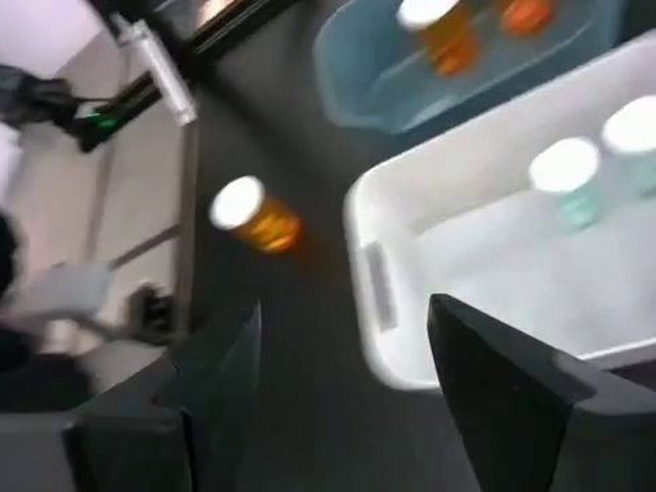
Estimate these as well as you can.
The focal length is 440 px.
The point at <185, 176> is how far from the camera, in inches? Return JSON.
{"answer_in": 22.2}
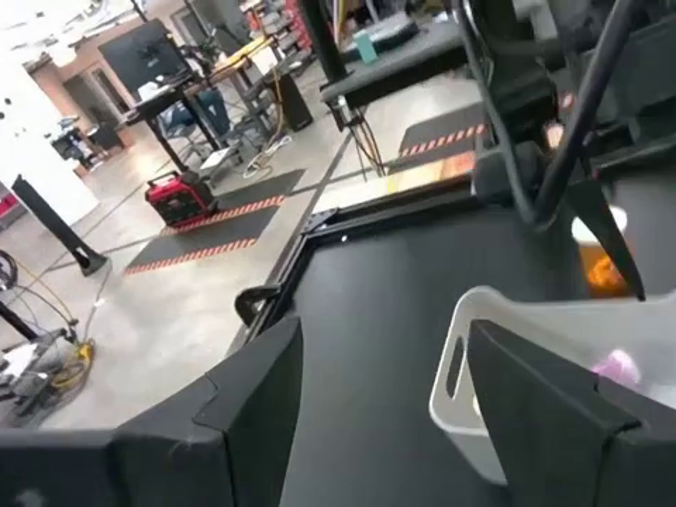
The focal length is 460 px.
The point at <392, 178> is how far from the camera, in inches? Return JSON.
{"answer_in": 32.5}
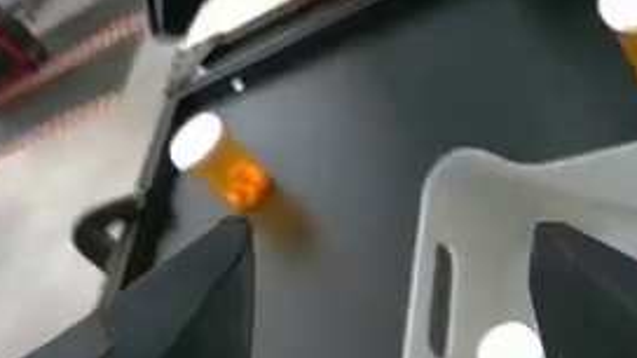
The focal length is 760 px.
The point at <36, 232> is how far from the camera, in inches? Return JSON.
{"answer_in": 105.2}
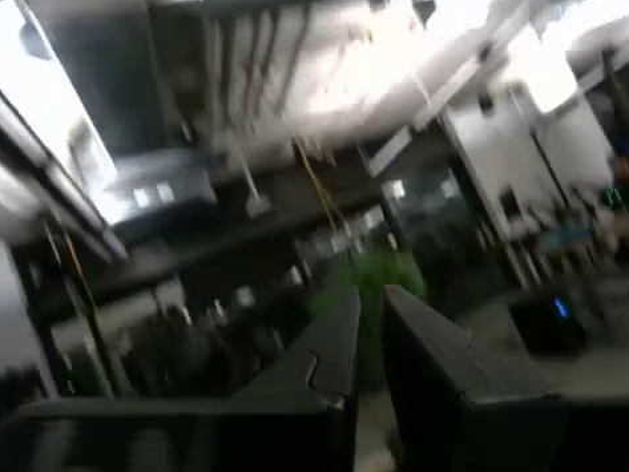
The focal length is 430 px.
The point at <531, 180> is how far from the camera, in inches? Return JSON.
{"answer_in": 169.9}
